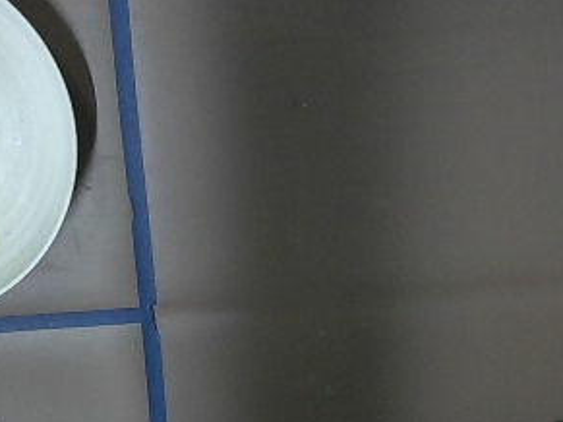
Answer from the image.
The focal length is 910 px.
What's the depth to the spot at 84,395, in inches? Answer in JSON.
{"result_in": 21}

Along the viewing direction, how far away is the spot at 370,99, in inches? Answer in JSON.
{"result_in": 19}

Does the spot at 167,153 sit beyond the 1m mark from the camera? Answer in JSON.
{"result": false}

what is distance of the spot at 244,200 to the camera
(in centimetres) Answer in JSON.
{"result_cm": 49}

